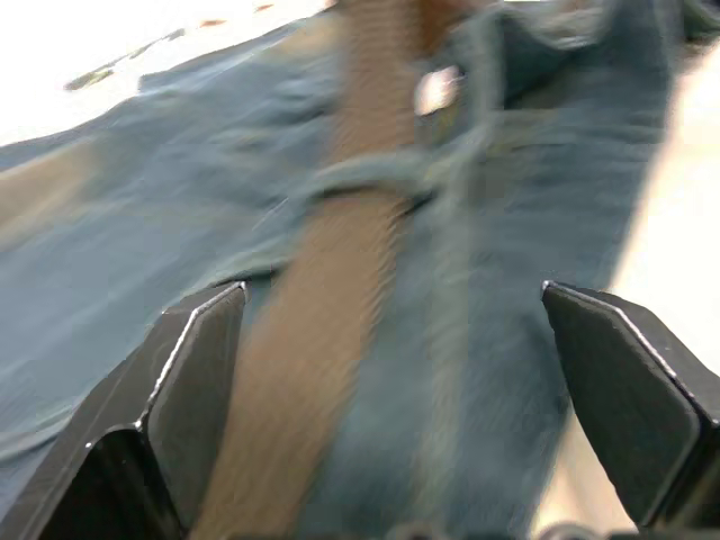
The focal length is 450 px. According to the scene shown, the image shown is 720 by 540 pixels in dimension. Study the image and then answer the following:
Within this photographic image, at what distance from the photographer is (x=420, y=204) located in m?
0.132

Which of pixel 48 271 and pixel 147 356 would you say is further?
pixel 48 271

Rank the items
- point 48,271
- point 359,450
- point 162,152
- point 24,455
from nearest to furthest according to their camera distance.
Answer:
point 359,450 → point 24,455 → point 48,271 → point 162,152

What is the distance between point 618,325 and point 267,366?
71 millimetres

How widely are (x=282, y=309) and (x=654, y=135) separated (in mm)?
159

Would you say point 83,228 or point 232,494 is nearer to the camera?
point 232,494

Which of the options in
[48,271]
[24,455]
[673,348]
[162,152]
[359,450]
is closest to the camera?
[673,348]

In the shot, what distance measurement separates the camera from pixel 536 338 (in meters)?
0.111

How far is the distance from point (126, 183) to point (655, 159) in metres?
0.269

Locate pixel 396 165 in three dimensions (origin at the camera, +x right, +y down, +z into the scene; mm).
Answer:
(12, -33, 141)

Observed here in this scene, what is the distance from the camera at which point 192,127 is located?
11.49 inches

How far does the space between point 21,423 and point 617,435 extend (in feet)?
0.530

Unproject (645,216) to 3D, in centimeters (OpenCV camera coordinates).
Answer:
(9.4, -1.7, 14.5)

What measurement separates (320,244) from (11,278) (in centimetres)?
17.9

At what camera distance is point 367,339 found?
4.08 inches

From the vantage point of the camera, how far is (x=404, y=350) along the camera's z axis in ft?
0.345

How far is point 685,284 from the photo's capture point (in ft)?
0.397

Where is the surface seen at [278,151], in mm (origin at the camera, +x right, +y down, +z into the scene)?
(-43, -61, 231)

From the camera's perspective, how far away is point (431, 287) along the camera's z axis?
0.119 metres

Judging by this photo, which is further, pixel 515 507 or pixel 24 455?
pixel 24 455

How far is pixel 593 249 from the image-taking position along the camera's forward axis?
0.134 meters

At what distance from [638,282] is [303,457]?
0.103 m

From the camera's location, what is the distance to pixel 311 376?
0.098 meters
